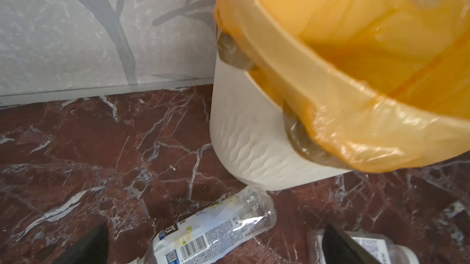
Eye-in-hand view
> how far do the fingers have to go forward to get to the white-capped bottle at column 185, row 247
113 mm
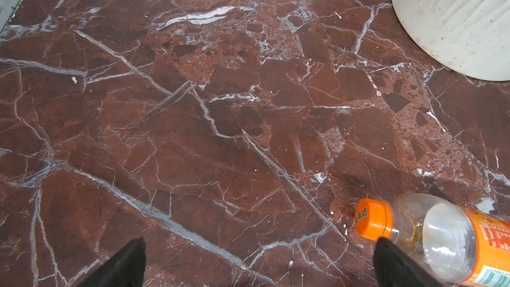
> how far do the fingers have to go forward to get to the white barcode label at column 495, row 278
37 mm
